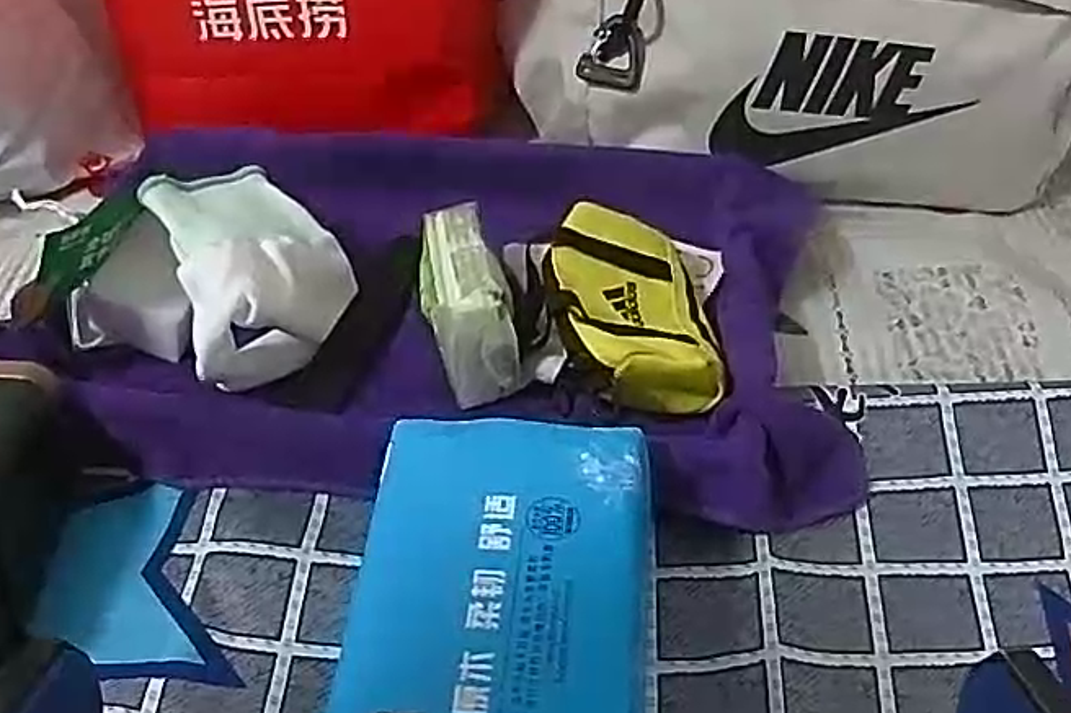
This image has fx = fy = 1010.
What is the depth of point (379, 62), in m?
0.530
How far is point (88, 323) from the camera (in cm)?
44.4
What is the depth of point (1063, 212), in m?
0.528
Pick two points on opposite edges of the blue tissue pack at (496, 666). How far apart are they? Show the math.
Actual size ≈ 8.8 cm
Opposite edges: (338, 660), (647, 673)
Size in pixels = √((647 - 338)² + (673 - 660)²) = 309 px
